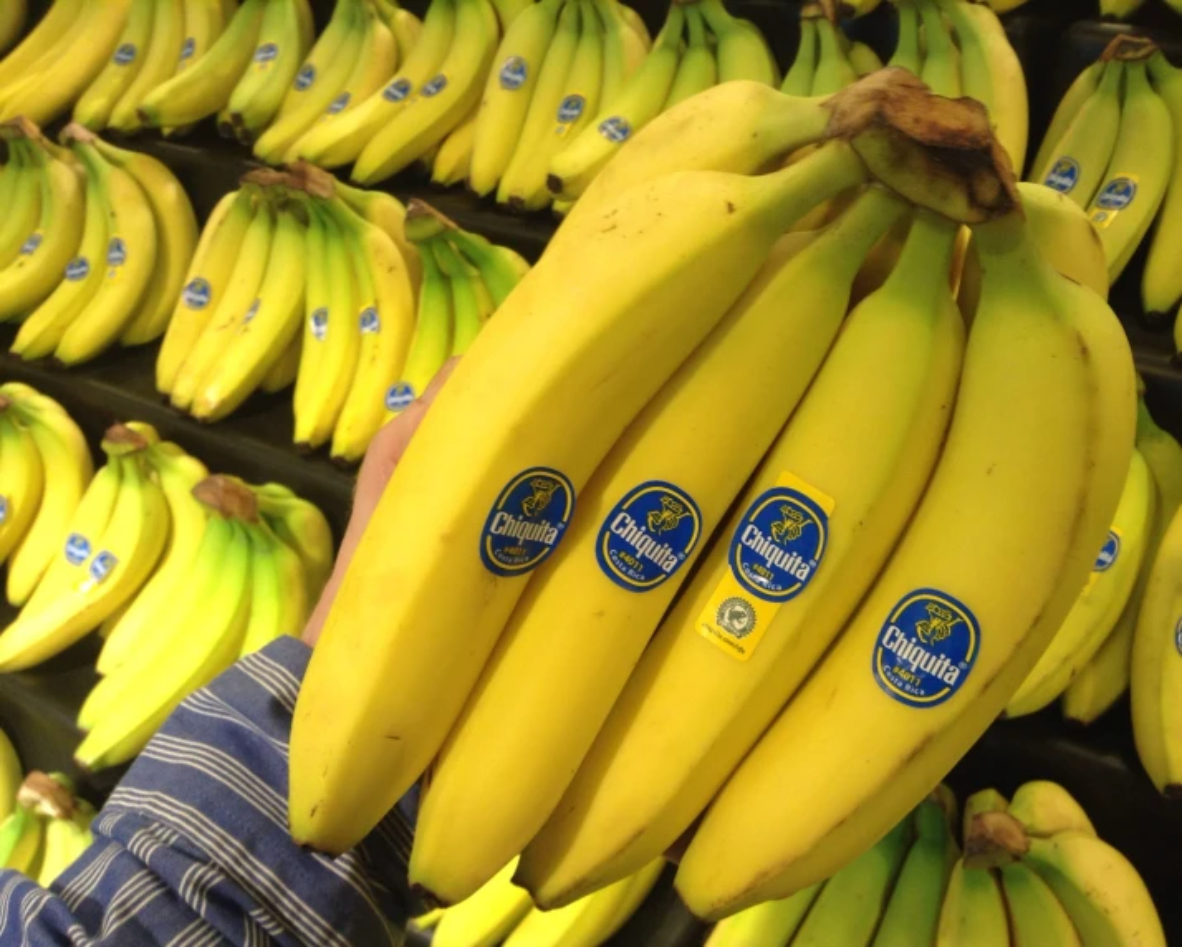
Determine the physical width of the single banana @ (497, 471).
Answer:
approx. 1.5 inches
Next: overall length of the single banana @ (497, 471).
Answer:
approx. 7.8 inches
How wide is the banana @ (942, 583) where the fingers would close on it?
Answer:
approx. 1.6 inches
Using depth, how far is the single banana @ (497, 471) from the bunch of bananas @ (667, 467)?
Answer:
approx. 1.6 inches
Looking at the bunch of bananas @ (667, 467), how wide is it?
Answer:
approx. 5.9 inches
